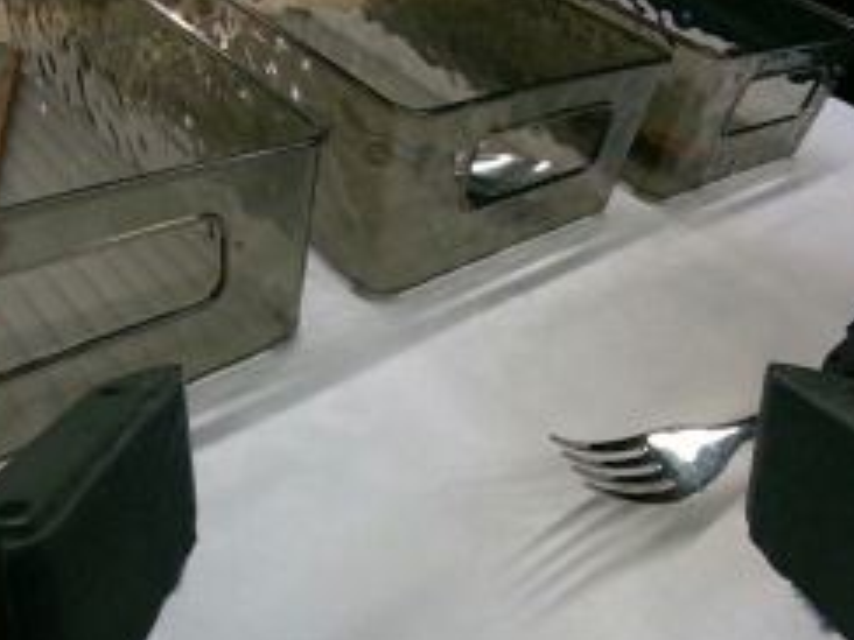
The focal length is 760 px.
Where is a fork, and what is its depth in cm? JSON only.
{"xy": [656, 466], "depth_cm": 23.3}
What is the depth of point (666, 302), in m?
0.32
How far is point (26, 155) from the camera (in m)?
0.31
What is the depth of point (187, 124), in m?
0.27
